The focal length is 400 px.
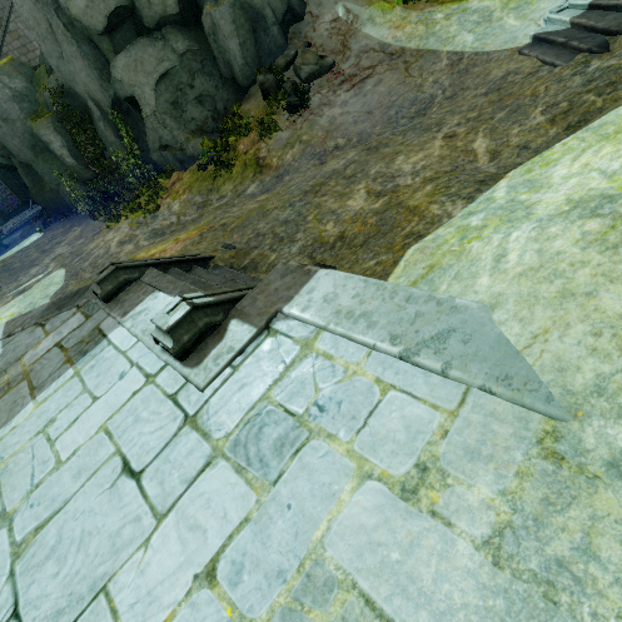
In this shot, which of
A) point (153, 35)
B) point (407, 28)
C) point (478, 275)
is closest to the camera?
point (478, 275)

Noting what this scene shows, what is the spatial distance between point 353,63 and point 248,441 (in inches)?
532

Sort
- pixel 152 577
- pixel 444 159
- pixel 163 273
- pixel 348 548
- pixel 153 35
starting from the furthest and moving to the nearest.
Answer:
pixel 153 35 → pixel 444 159 → pixel 163 273 → pixel 152 577 → pixel 348 548

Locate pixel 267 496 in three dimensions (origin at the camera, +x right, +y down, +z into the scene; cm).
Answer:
(-29, 126, 289)

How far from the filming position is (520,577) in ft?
6.32

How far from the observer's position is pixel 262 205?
31.3ft

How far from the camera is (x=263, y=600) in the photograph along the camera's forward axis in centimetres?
244

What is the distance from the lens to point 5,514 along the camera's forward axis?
4.12 metres

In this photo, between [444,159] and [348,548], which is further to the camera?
[444,159]

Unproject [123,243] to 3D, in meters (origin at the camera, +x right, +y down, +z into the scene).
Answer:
(-6.34, -2.35, 13.89)

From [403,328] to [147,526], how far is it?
2.47 meters

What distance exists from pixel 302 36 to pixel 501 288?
15075 mm

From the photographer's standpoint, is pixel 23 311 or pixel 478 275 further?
pixel 23 311

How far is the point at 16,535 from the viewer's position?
3859 millimetres

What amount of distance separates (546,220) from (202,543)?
3.64m

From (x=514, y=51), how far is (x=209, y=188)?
10.0 metres

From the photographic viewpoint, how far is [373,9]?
1343cm

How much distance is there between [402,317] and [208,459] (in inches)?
77.2

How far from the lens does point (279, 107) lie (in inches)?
532

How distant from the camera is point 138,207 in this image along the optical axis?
50.1ft

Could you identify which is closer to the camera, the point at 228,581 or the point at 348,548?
the point at 348,548

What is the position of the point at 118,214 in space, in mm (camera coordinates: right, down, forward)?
(-7487, -3828, 15892)

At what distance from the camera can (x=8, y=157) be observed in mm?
20475
